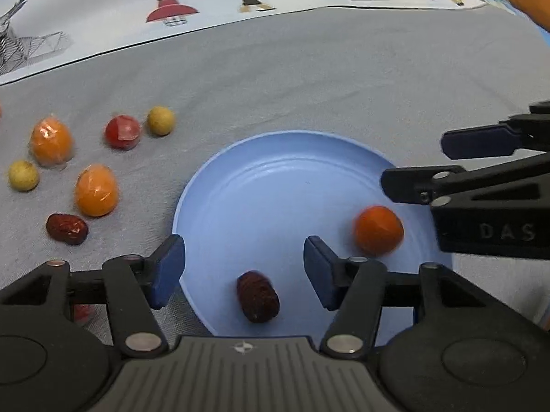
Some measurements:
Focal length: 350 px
Operator: I need to know whether the dark red date located at [257, 296] is narrow enough for fingers that open to 1cm. Is it?
A: Yes
B: No
Robot: B
Operator: Thinking about the dark red date located at [257, 296], would the cloth located at [302, 92] need to go farther away from the camera or closer to the camera to end up in the same spot?
A: closer
B: farther
Robot: A
Operator: Please state whether the dark red date located at [257, 296] is down or up from the red wrapped fruit located at [123, 132] in the image frame.
A: down
B: up
Robot: A
Operator: The red wrapped fruit located at [123, 132] stays put; to reach it, must the dark red date located at [257, 296] move farther from the camera or closer to it?
A: closer
B: farther
Robot: B
Operator: which way does the red wrapped fruit located at [123, 132] need to move to get to the cloth located at [302, 92]? left or right?
A: right
B: left
Robot: A
